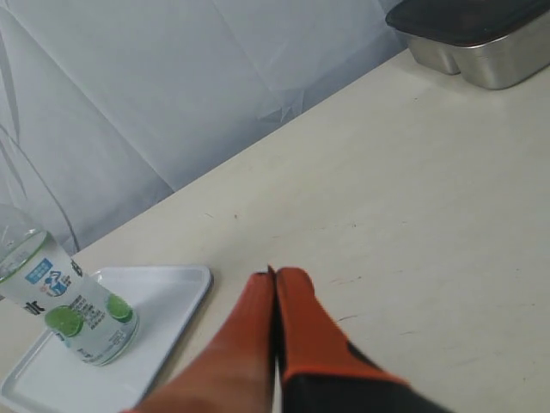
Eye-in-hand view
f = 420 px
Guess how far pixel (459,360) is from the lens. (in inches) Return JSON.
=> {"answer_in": 10.5}
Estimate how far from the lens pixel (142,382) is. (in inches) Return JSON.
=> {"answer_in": 15.8}
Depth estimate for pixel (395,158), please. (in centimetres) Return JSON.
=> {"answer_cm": 45.5}
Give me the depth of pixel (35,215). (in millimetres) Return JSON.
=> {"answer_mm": 744}
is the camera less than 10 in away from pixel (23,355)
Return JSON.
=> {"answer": false}
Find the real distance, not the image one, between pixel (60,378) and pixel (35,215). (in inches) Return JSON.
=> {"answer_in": 14.2}
